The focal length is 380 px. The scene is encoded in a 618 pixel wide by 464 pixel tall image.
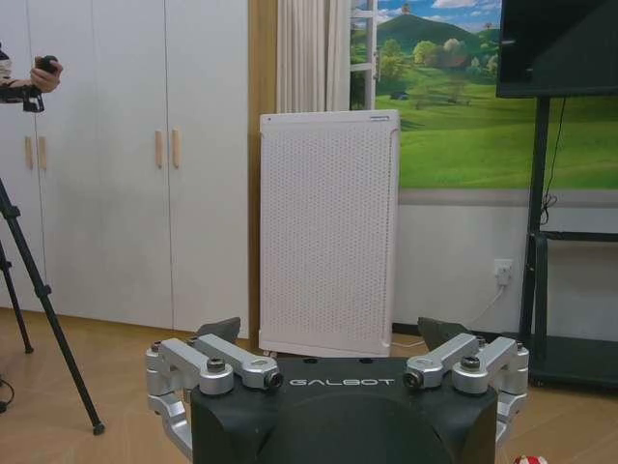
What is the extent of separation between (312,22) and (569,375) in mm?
1847

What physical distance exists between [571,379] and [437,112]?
125.9cm

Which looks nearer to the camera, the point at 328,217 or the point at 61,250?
the point at 328,217

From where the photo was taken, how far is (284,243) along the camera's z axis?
5.138ft

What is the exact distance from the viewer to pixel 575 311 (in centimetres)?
176.7

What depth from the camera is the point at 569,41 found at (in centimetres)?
143.0

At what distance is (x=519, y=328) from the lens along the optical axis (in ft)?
5.71

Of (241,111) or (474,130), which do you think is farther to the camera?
(474,130)

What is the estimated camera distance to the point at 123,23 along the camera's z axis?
1.68 meters

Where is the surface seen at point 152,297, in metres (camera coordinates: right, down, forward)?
(-0.757, 0.280, 1.825)

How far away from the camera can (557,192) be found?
5.670ft

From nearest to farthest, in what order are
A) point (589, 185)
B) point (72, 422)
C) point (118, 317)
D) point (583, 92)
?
point (72, 422)
point (583, 92)
point (589, 185)
point (118, 317)

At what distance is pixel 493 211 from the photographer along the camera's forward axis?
5.941 feet

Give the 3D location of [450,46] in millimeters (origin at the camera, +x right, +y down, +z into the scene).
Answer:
(666, -907, 1773)

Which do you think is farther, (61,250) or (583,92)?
(61,250)

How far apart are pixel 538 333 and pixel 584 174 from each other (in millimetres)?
760

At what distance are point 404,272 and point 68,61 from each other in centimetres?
192.5

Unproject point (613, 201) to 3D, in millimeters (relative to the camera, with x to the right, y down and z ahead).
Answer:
(1355, -168, 1670)

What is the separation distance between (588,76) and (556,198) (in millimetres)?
531

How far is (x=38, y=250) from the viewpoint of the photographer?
197.5 centimetres

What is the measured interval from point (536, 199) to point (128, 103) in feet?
6.12

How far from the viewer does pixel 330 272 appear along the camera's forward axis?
152.7cm

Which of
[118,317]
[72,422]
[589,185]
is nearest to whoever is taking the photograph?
[72,422]
